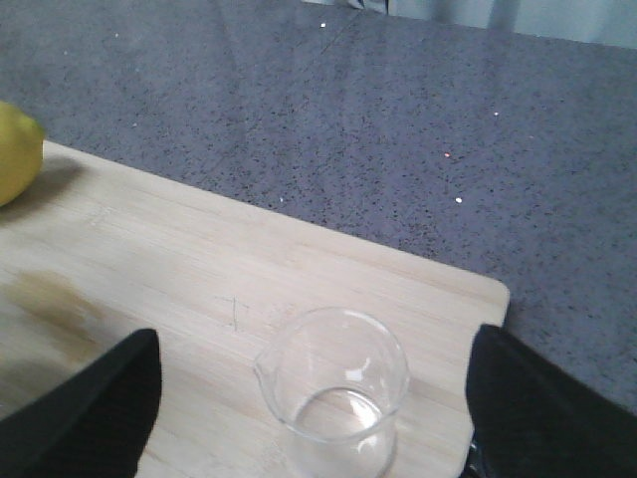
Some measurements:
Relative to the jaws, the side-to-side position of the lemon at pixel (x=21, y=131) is 18.3 centimetres left.
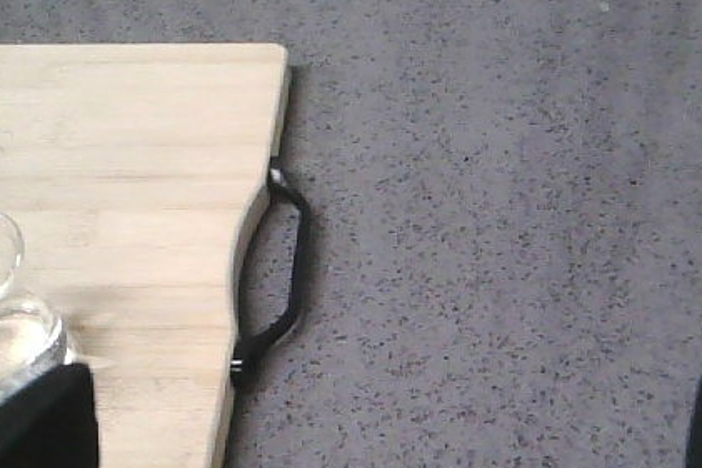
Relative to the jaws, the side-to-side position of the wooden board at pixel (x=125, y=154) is 12.7 centimetres left.
